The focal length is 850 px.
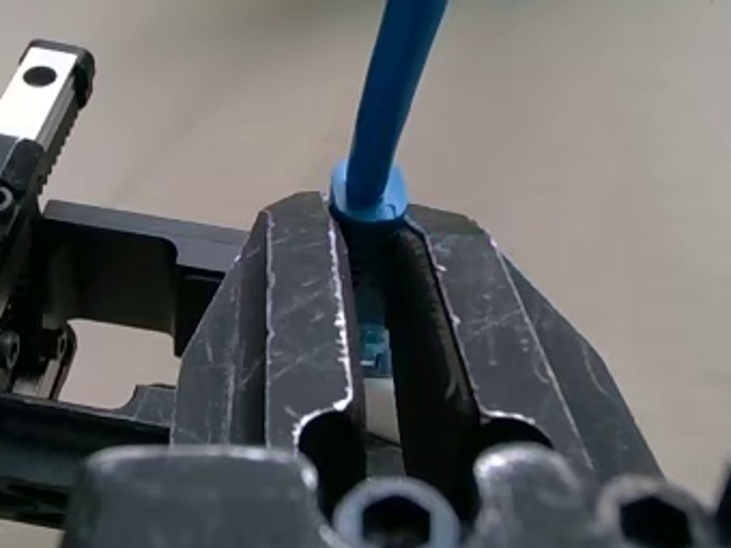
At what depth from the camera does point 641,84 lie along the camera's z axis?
0.516 feet

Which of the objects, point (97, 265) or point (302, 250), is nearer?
point (302, 250)

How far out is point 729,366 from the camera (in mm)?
126

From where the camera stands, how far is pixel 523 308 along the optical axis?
7.9 centimetres

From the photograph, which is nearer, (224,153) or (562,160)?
(562,160)

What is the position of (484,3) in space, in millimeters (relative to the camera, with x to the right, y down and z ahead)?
(27, -61, 189)

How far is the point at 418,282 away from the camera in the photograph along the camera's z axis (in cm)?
8.3

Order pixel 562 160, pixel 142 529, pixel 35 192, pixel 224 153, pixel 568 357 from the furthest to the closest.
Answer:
pixel 224 153, pixel 562 160, pixel 35 192, pixel 568 357, pixel 142 529

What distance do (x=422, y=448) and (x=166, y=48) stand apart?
0.21 m

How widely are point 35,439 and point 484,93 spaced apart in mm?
111

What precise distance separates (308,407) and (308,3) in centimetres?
18.2

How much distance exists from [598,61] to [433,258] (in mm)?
97

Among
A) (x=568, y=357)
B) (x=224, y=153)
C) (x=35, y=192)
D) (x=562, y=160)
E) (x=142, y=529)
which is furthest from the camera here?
(x=224, y=153)

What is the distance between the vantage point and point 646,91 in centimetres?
15.6

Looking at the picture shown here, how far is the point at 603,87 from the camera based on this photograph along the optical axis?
16.1cm

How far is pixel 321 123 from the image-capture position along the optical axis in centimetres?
19.9

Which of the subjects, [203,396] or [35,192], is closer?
[203,396]

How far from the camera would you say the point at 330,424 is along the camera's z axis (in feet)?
0.21

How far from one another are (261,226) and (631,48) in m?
0.10

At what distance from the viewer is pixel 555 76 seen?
6.63 inches

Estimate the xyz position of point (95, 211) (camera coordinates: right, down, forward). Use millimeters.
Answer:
(-45, -10, 137)

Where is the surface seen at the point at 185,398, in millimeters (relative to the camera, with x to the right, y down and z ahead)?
(-14, 10, 67)
